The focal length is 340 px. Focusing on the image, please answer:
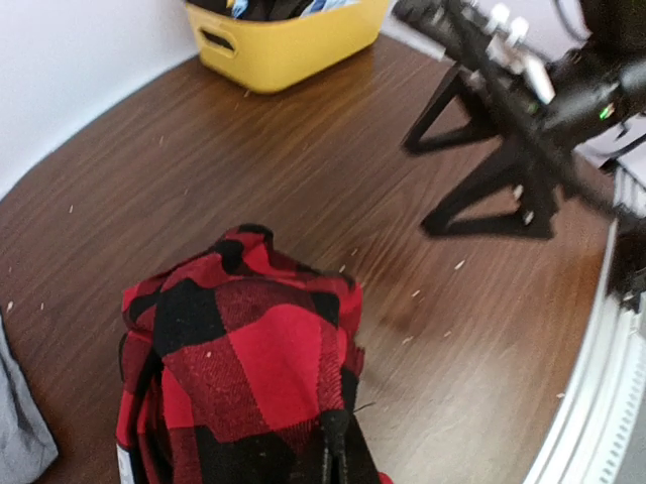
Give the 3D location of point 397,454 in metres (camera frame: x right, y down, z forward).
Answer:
(0.056, 0.172, 0.250)

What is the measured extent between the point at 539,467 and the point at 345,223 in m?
0.325

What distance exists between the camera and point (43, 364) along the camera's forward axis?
24.4 centimetres

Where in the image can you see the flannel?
(243, 357)

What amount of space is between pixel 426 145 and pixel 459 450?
0.875 feet

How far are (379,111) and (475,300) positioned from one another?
0.925ft

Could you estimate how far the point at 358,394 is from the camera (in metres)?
0.272

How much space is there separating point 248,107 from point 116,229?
0.233 metres

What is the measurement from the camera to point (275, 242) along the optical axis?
331 millimetres

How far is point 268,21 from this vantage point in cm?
39.4

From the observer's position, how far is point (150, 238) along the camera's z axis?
31.9cm

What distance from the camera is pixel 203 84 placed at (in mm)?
439

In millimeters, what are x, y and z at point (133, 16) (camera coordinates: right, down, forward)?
(-292, -348, 359)

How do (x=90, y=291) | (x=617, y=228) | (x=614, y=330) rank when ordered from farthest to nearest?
(x=617, y=228) > (x=614, y=330) > (x=90, y=291)

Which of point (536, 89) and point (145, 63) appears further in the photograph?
point (145, 63)

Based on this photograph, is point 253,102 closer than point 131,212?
No

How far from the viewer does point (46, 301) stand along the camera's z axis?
0.273 meters

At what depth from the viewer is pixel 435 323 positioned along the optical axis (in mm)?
307

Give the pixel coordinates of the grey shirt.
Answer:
[15,435]
